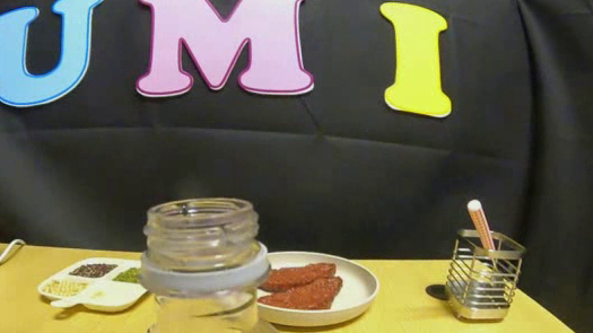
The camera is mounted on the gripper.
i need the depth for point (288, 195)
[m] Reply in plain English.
0.712 m or so.
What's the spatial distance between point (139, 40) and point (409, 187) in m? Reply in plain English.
Just about 0.642 m.
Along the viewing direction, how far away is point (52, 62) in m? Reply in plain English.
Looks like 0.652 m.
